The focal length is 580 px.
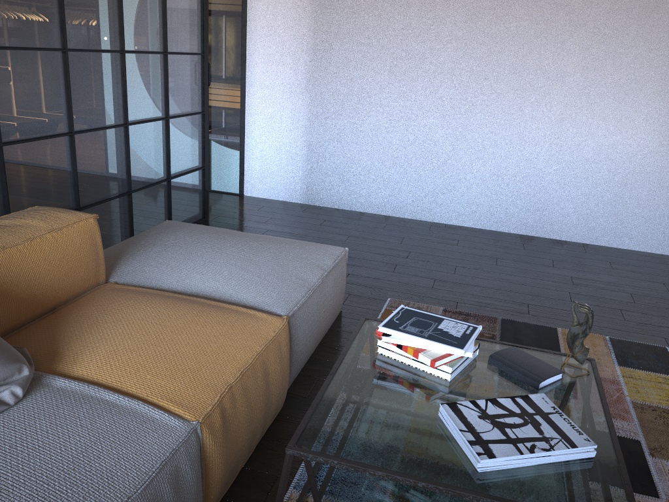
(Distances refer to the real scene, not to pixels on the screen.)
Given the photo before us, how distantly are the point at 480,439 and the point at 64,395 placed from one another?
102 cm

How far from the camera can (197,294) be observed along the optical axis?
2232 mm

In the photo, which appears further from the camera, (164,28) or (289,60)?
(289,60)

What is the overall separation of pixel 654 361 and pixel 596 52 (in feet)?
7.84

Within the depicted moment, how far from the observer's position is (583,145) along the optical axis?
14.1 feet

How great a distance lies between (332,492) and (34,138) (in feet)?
6.61

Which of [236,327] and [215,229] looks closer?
[236,327]

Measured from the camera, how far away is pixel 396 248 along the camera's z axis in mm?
4062

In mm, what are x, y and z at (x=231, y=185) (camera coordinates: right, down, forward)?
(-925, -624, 5210)

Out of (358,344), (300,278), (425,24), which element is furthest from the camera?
(425,24)

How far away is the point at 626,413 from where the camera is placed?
7.47ft

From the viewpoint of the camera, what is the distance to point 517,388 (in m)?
1.64

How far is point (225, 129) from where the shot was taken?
5.07m

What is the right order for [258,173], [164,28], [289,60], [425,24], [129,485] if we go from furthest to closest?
[258,173] → [289,60] → [425,24] → [164,28] → [129,485]

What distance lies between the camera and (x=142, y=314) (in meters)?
1.90

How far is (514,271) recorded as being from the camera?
377 cm

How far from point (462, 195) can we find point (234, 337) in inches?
125

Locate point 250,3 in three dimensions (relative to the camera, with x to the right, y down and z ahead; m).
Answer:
(-0.67, -2.02, 4.65)

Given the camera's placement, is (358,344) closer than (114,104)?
Yes

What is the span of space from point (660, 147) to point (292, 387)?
337cm

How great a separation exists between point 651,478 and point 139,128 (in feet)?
9.62

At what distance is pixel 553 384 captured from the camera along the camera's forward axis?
5.50 ft

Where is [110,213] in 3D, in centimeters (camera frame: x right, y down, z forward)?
(-121, -22, 315)
